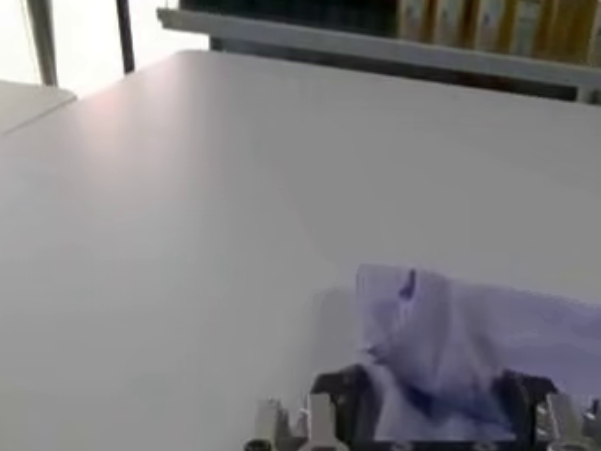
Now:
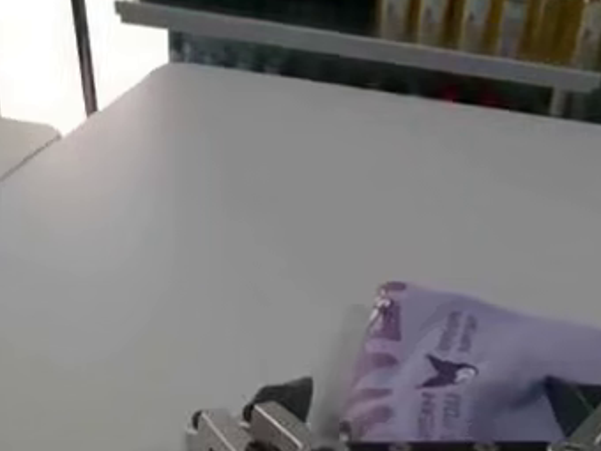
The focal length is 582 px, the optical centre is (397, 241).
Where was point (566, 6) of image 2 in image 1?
[580, 5]
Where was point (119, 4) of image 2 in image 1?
[160, 11]
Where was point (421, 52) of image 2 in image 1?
[439, 52]
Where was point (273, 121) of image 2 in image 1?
[267, 94]
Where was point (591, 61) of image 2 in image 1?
out of view
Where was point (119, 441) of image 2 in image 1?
[80, 305]
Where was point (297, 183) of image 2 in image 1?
[277, 141]
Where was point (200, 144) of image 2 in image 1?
[198, 110]
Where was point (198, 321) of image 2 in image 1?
[165, 233]
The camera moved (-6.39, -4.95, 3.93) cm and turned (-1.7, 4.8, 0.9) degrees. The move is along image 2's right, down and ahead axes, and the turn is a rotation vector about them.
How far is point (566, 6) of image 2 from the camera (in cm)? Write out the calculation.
Match in image 1: (580, 5)
Lens distortion: small
With the camera's turn undone = (580, 5) rotated by (1.7, -4.8, -0.9) degrees = (526, -12)
Parallax in x = 526 - 566 = -40 px
Pixels from centre = 526 - 397 = 129 px
Depth = (focal length · move right - pixels from centre · move ahead) / parallax = (582 · (-6.39) - 129 · 3.93) / (-40) = (-3718.98 - 506.97) / (-40) = -4225.95 / (-40) = 105.6 cm
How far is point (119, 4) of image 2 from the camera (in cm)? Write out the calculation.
Match in image 1: (160, 11)
Lens distortion: small
With the camera's turn undone = (160, 11) rotated by (1.7, -4.8, -0.9) degrees = (94, -14)
Parallax in x = 94 - 119 = -25 px
Pixels from centre = 94 - 397 = -303 px
Depth = (focal length · move right - pixels from centre · move ahead) / parallax = (582 · (-6.39) - (-303) · 3.93) / (-25) = (-3718.98 - (-1190.79)) / (-25) = -2528.19 / (-25) = 101.1 cm
